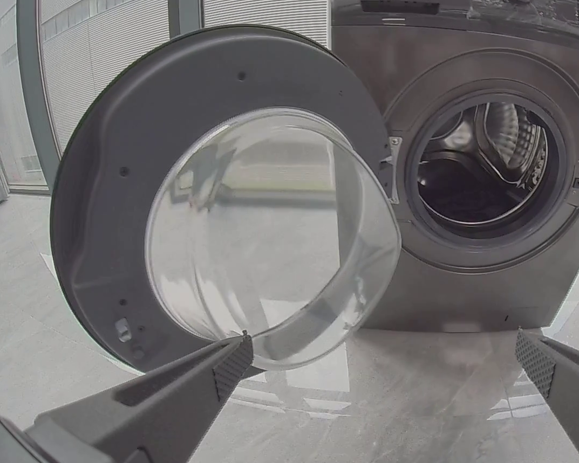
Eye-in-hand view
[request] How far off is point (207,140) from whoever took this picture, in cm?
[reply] 25.2 centimeters
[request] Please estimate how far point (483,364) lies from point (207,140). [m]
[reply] 0.751 meters
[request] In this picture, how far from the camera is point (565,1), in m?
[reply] 0.193 meters
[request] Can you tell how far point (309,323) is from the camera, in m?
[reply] 0.377 meters
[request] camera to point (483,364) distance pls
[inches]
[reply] 21.9 inches
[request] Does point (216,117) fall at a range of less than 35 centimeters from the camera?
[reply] yes
